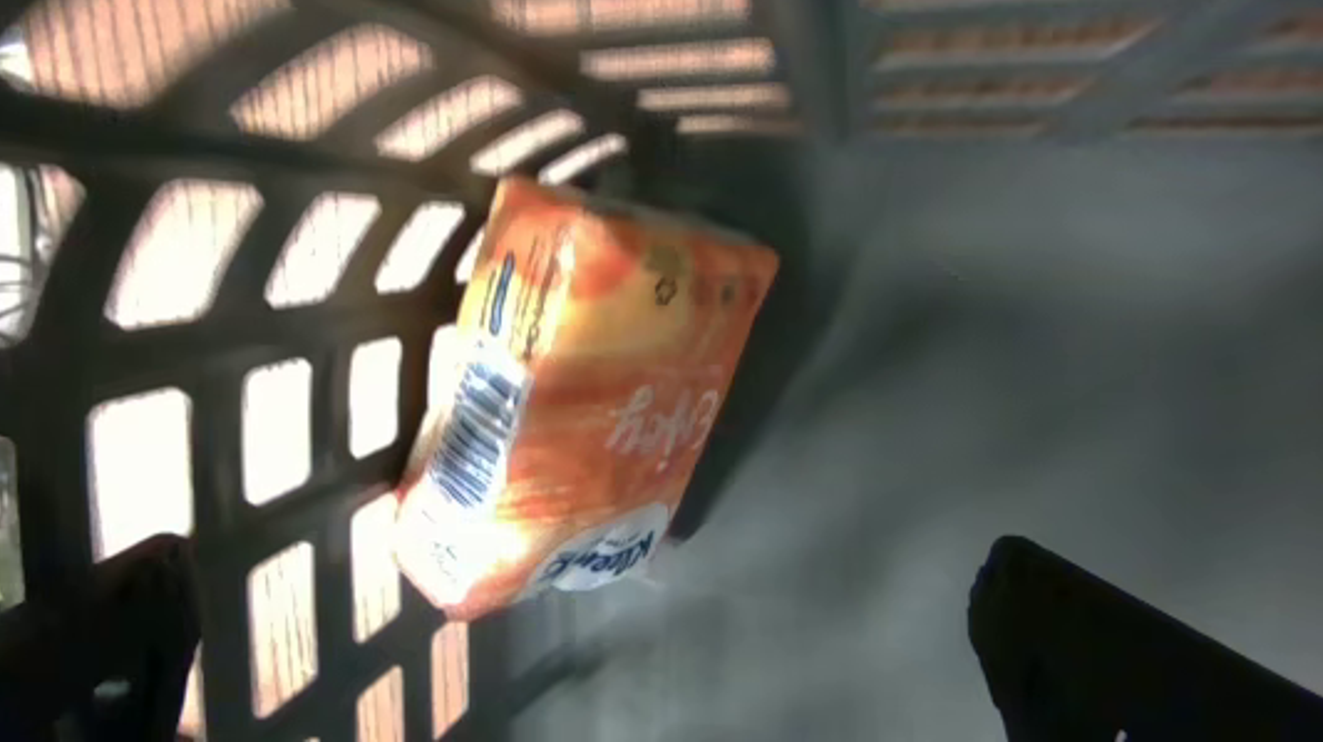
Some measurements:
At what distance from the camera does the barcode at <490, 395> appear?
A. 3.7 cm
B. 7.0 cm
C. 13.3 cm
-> C
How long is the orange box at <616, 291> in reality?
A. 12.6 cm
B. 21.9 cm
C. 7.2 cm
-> C
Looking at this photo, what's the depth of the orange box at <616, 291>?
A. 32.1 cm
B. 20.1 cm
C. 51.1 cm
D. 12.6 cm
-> D
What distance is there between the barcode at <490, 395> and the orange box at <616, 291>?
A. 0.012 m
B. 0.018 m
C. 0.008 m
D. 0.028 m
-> D
